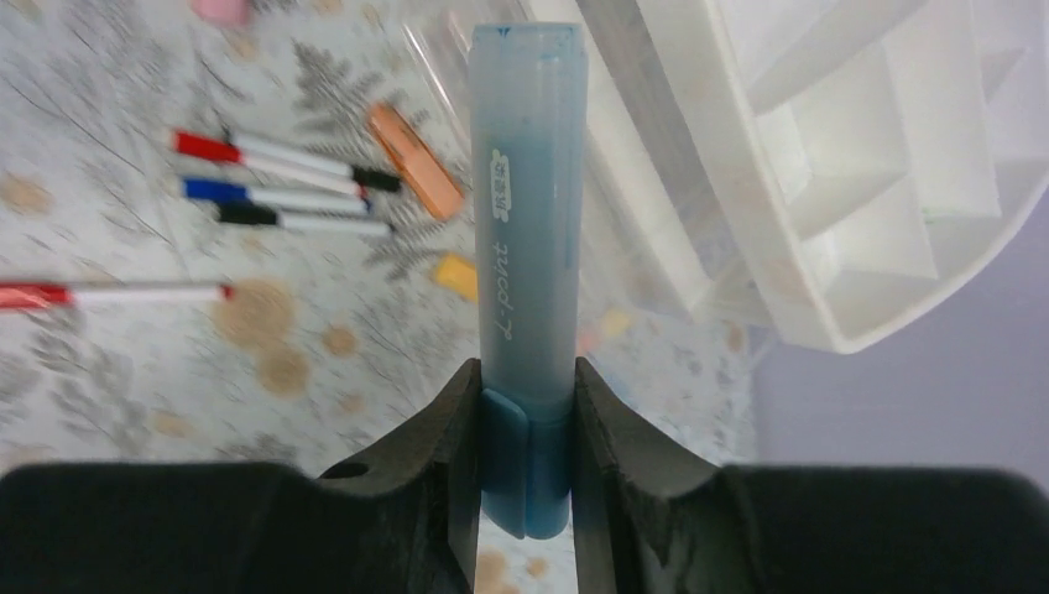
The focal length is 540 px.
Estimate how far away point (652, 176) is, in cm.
28.3
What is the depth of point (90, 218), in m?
0.277
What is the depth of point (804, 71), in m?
0.219
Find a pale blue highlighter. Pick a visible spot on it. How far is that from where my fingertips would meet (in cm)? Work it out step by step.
Where the fingertips would meet: pixel (526, 369), depth ≈ 14.9 cm
Pale blue highlighter: pixel (525, 248), depth ≈ 10.1 cm
Forward = object depth − fingertip depth = 10.1 − 14.9 = -4.8 cm
Right of the fingertips ≈ 0.0 cm
Down from the fingertips ≈ -2.9 cm
Distance = √(forward² + right² + down²) = √((-4.8)² + 0.0² + (-2.9)²) = 5.6 cm
